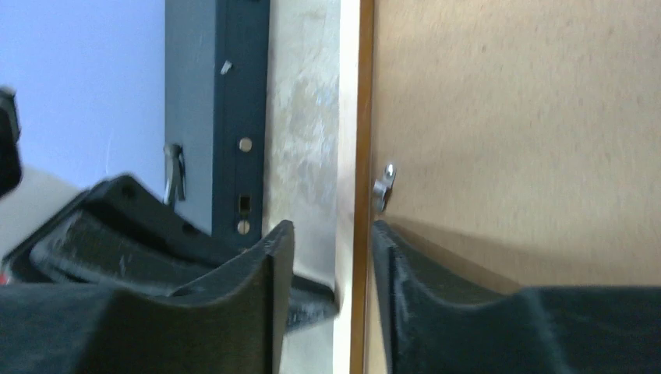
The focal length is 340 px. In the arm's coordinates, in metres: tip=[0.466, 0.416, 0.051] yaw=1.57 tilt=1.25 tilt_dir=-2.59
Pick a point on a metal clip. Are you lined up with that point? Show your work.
Metal clip: at (382, 185)
Where the gripper would land if it went straight down: (365, 225)
Offset right in the image ≈ 0.011 m
Offset up in the image ≈ 0.019 m
Image right, in the arm's axes = (cos(yaw), sin(yaw)) = (cos(1.57), sin(1.57)) = (0.001, 1.000)
Image up, in the arm's axes = (-sin(yaw), cos(yaw)) = (-1.000, 0.001)
Move = offset right × image right + offset up × image up = 0.011 × (0.001, 1.000) + 0.019 × (-1.000, 0.001) = (-0.019, 0.011) m
Target = tip + move = (0.466, 0.416) + (-0.019, 0.011) = (0.447, 0.427) m
Distance to move = √((-0.019)² + 0.011²) = 0.022 m
Lined up (within 0.02 m)? 0.022 ≥ 0.02, so no
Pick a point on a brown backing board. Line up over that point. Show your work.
Brown backing board: at (517, 97)
Where the gripper would land if it went straight down: (365, 225)
Offset right in the image ≈ 0.072 m
Offset up in the image ≈ 0.042 m
Image right, in the arm's axes = (cos(yaw), sin(yaw)) = (cos(1.57), sin(1.57)) = (0.001, 1.000)
Image up, in the arm's axes = (-sin(yaw), cos(yaw)) = (-1.000, 0.001)
Move = offset right × image right + offset up × image up = 0.072 × (0.001, 1.000) + 0.042 × (-1.000, 0.001) = (-0.042, 0.072) m
Target = tip + move = (0.466, 0.416) + (-0.042, 0.072) = (0.424, 0.488) m
Distance to move = √((-0.042)² + 0.072²) = 0.083 m
Lined up before moving (within 0.02 m)? 0.083 ≥ 0.02, so no
